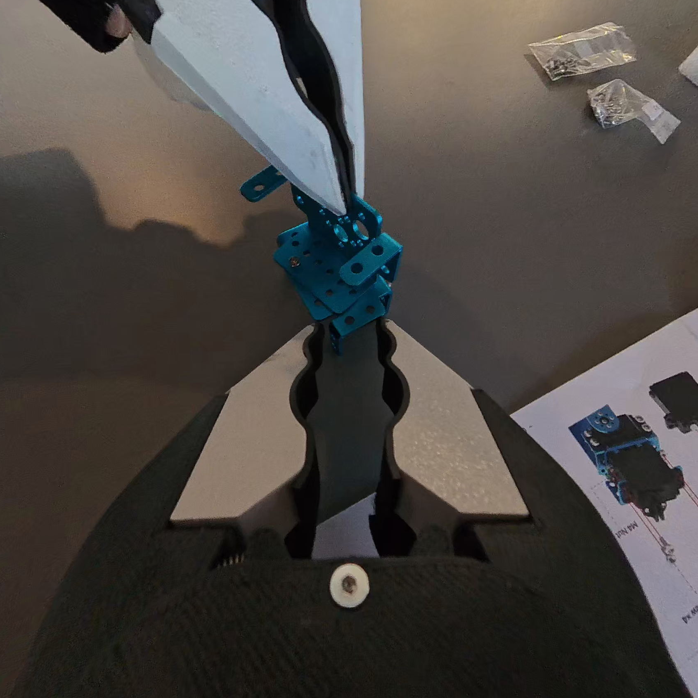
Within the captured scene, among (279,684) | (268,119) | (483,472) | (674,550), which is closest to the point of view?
(279,684)

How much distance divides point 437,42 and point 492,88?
59mm

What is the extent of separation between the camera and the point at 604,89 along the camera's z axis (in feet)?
0.687

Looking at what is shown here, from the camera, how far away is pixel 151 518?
0.208 feet

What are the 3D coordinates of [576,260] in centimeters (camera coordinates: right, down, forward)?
(12.3, -4.7, 17.9)

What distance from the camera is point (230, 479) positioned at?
7.0 centimetres

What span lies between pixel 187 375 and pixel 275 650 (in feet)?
0.436

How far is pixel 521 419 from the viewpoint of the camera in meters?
0.148

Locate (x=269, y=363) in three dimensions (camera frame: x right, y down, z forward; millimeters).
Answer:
(-25, 5, 107)

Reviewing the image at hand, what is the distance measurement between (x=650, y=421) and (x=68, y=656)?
0.662 ft

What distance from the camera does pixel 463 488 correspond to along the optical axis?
68mm

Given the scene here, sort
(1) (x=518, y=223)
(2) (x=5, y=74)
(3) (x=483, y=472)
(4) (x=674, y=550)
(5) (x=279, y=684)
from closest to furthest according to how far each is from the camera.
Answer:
1. (5) (x=279, y=684)
2. (3) (x=483, y=472)
3. (4) (x=674, y=550)
4. (1) (x=518, y=223)
5. (2) (x=5, y=74)

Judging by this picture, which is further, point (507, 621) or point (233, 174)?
point (233, 174)

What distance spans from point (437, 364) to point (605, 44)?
0.984 ft

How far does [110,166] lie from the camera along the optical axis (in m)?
0.201

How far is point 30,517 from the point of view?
134 mm

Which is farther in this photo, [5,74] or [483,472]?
[5,74]

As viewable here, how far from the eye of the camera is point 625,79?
232mm

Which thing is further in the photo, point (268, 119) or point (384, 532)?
point (384, 532)

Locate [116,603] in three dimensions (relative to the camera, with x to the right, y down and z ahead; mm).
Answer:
(-36, 40, 52)

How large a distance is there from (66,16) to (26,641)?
0.202 meters

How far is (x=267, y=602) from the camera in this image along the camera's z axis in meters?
0.048

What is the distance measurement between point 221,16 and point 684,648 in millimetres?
245
